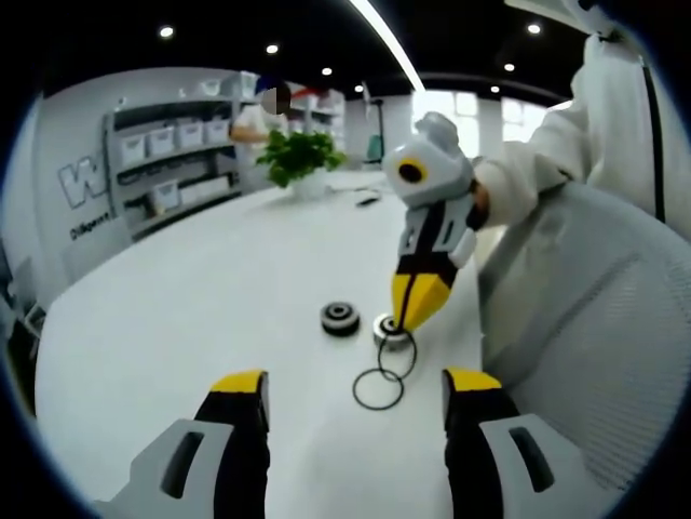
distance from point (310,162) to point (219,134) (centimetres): 182
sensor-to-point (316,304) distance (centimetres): 29
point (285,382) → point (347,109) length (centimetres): 536
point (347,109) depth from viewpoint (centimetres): 422
